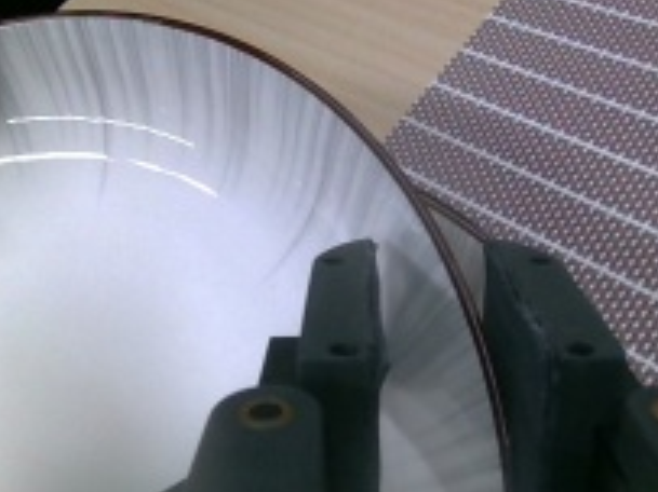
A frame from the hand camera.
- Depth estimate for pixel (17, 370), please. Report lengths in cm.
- Looks like 17.3 centimetres.
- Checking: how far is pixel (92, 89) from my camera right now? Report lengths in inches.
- Pixel (92, 89) sits about 5.7 inches away.
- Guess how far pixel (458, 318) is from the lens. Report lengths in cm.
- About 9.3 centimetres from the camera.
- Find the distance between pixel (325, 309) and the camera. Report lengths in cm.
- 8.2 centimetres from the camera.
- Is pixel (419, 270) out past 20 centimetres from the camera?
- No
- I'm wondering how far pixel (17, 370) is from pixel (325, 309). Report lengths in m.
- Close to 0.119 metres.
